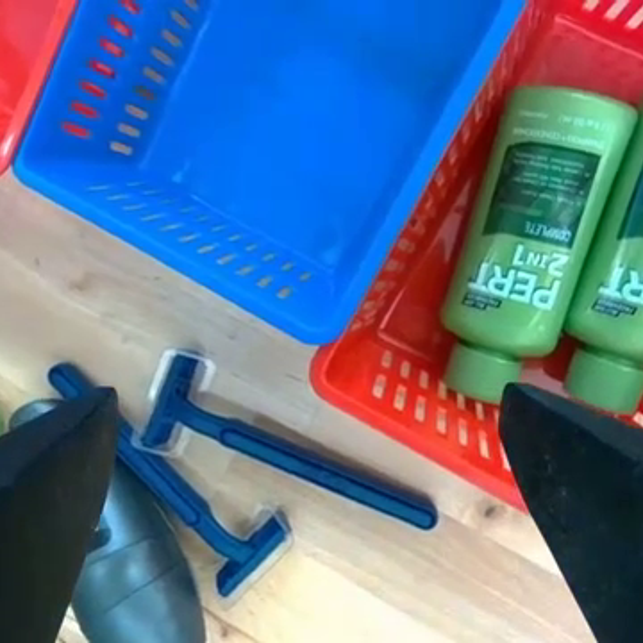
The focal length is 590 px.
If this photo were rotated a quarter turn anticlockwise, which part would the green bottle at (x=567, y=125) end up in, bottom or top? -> top
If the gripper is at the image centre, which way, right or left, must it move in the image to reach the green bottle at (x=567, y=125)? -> right
